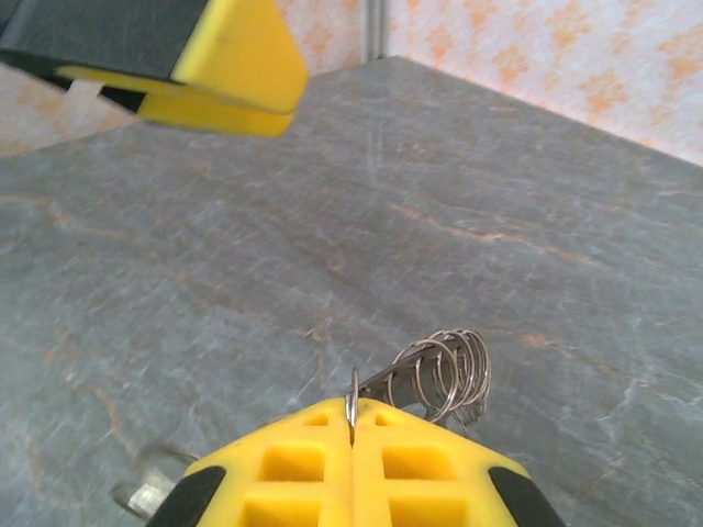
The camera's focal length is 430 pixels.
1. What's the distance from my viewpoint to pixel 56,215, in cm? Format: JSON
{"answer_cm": 41.0}
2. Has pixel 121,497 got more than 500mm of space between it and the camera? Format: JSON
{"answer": false}
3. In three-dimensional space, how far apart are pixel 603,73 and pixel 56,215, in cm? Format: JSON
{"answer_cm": 62.9}
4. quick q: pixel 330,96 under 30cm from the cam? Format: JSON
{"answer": false}
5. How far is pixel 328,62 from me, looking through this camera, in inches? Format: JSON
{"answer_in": 30.7}
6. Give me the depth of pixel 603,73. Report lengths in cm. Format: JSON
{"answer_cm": 51.9}
